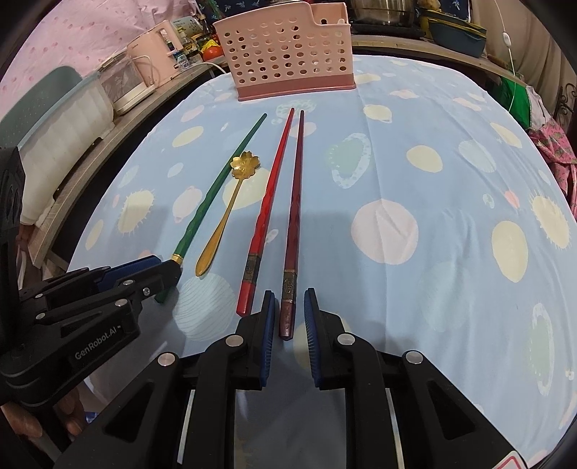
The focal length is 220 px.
What is the depth value of pixel x=364, y=111 in centimetres? Leave out the unit.
21.3

So which is further, pixel x=155, y=301 or pixel x=245, y=170?
pixel x=245, y=170

Find the depth of pixel x=430, y=321. In centimetres, please. Leave out the unit.
10.1

